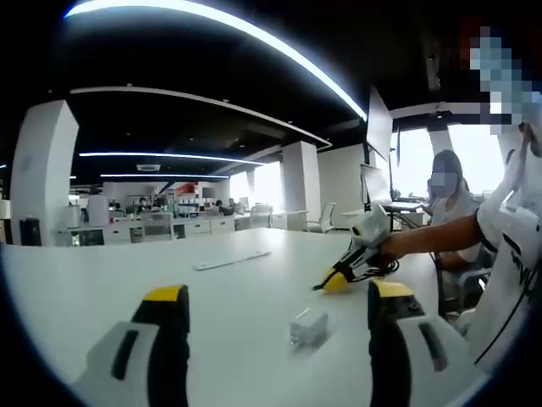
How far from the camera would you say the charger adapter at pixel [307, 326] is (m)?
0.18
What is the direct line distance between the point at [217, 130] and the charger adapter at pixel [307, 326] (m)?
4.37
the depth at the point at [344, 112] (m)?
3.43
